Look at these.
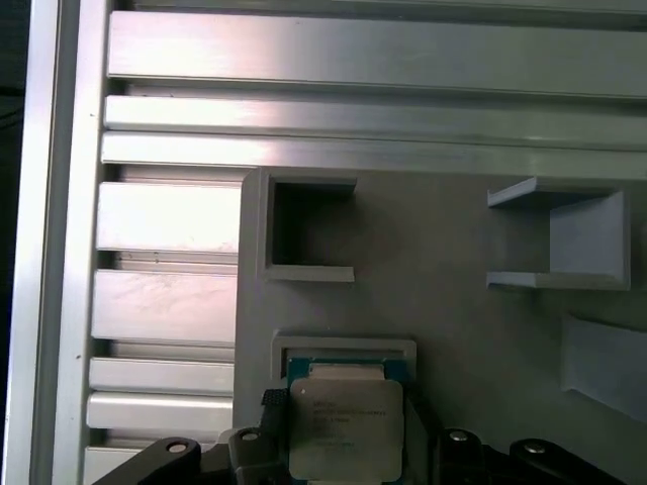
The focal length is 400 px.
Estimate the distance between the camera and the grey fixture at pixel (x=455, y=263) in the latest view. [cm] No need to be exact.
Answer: 17
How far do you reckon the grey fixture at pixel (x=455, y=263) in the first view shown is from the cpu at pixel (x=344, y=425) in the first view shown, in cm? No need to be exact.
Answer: 8
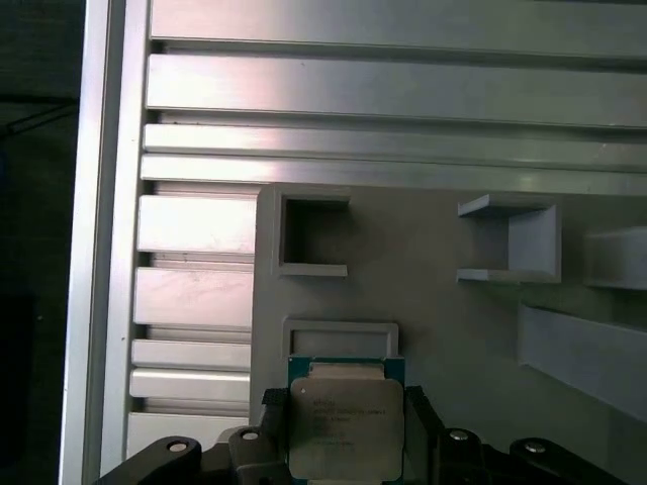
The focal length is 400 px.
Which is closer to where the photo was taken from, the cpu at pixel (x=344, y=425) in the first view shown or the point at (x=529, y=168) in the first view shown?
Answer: cpu at pixel (x=344, y=425) in the first view shown
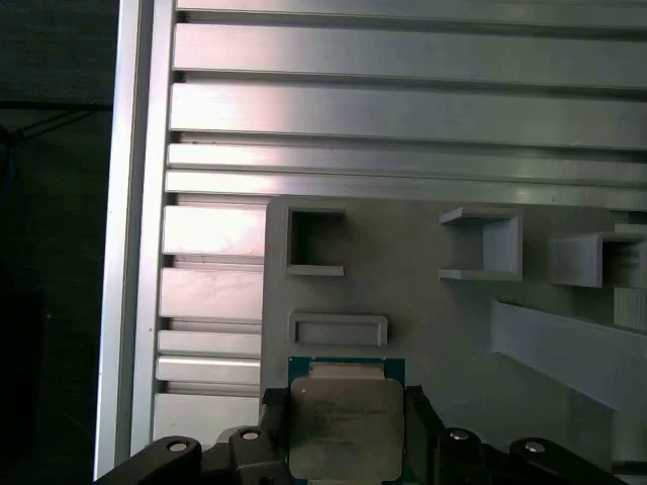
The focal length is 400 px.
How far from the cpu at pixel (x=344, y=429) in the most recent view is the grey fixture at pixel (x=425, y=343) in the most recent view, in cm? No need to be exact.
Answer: 11
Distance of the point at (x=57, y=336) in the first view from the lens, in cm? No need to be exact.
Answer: 18
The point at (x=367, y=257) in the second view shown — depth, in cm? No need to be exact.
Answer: 21
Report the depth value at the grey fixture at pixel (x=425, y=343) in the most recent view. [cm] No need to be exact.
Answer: 25
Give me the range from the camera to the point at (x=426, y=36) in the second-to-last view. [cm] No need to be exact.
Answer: 22
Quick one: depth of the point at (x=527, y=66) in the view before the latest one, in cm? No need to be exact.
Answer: 23
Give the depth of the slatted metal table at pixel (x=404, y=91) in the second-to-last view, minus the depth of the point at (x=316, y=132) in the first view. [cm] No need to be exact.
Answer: 4
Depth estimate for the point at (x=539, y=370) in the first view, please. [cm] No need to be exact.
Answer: 17
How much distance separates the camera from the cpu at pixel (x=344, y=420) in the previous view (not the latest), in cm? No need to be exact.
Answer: 15
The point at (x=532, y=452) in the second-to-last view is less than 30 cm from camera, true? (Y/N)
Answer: Y
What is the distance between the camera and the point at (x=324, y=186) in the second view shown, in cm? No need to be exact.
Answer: 22
